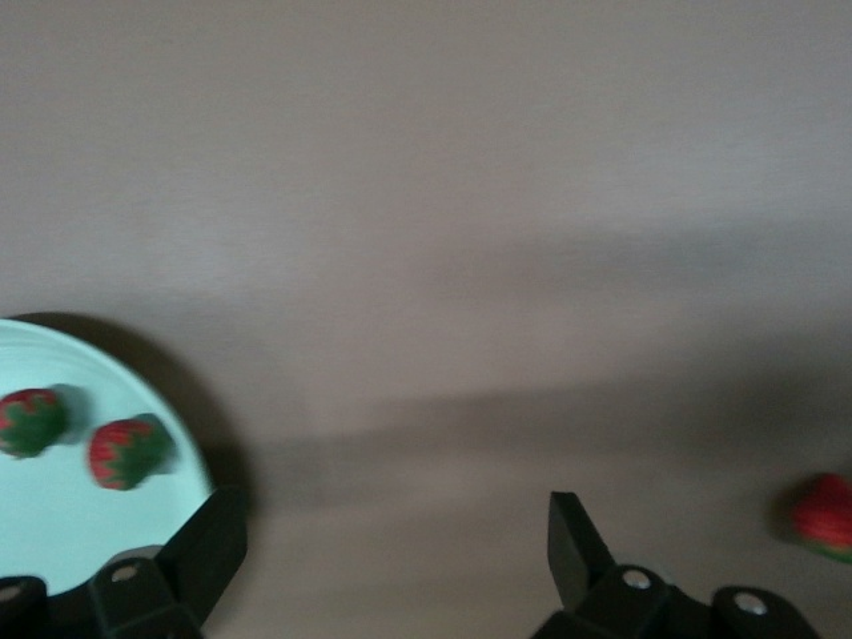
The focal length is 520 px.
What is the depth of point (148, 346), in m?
0.25
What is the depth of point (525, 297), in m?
0.24
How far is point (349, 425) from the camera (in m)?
0.25
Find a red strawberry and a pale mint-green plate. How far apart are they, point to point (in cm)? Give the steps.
Red strawberry: pixel (128, 449), depth ≈ 22.7 cm
Pale mint-green plate: pixel (67, 525), depth ≈ 25.8 cm
Offset across the image ≈ 6.8 cm
Depth offset = 25.8 − 22.7 = 3.1 cm
Distance = √(offset across the image² + depth offset²) = √(6.8² + 3.1²) = 7.5 cm
